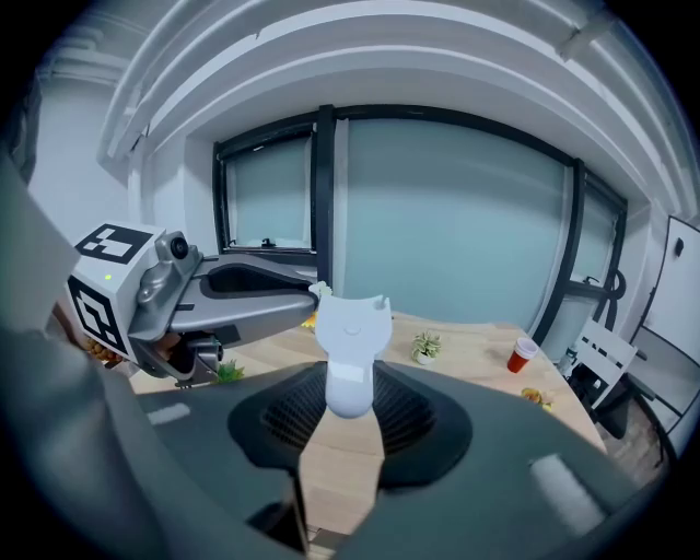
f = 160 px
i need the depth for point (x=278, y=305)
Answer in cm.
approx. 10.6 cm
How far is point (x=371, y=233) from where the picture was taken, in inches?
approx. 37.3 in
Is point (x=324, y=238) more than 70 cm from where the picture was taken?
yes
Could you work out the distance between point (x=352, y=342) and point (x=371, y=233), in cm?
approx. 90.8 cm
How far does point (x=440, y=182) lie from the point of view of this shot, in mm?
approx. 759 mm
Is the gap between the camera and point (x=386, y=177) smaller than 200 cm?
yes
